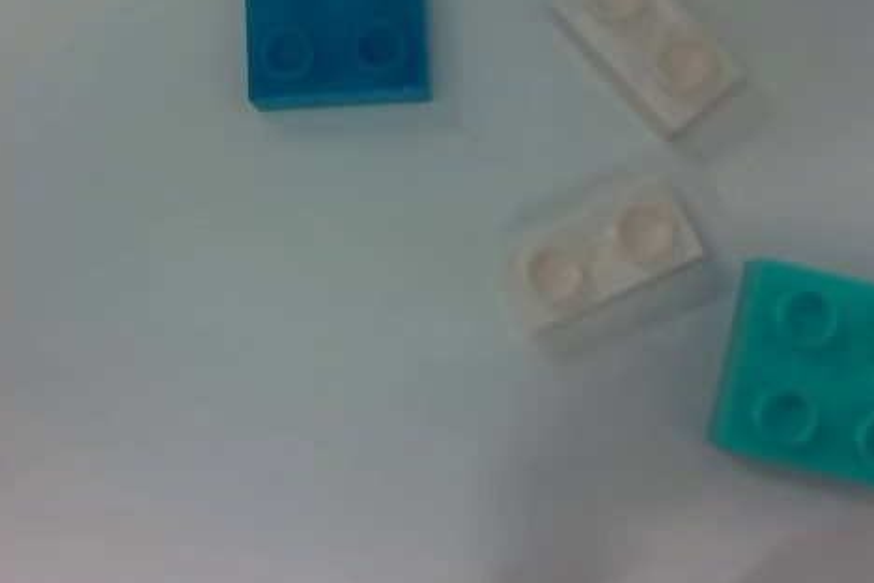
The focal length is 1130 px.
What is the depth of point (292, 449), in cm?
19.5
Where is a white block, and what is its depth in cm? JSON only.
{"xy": [626, 21], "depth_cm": 18.9}
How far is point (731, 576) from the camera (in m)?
0.185
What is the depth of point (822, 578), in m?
0.184
